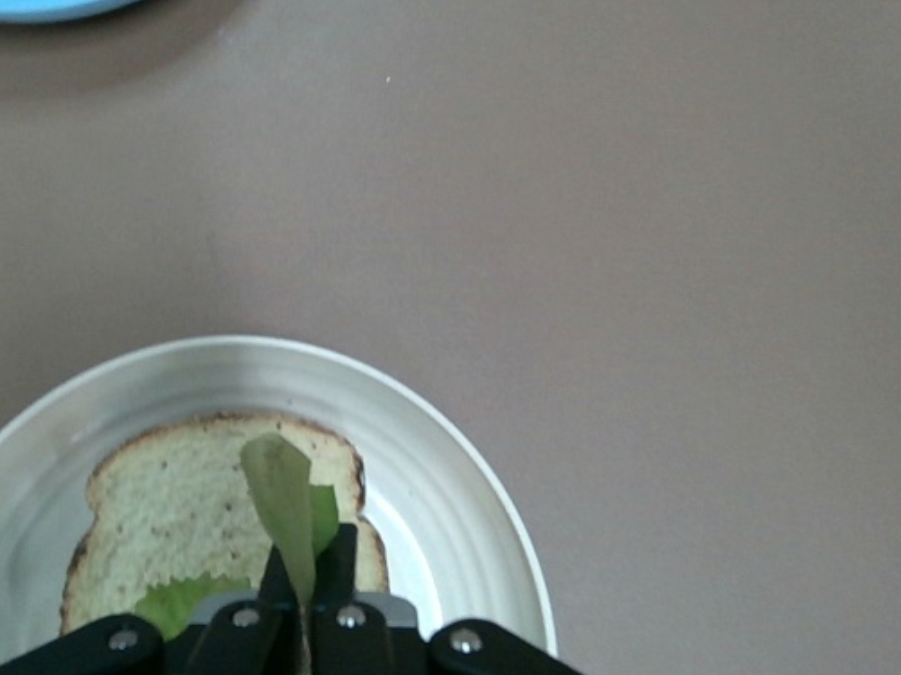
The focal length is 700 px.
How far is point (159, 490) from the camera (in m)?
0.223
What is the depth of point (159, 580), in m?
0.216
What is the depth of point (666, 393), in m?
0.262
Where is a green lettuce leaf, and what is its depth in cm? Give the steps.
Pixel: (281, 499)
Opposite edges: (264, 529), (334, 495)
Span in the image = sqrt((334 - 264)**2 + (529 - 495)**2) = 78 px
True span ~ 1.8 cm
Distance from the camera = focal length * true span / span in the image = 700 * 1.8 / 78 = 16.2 cm
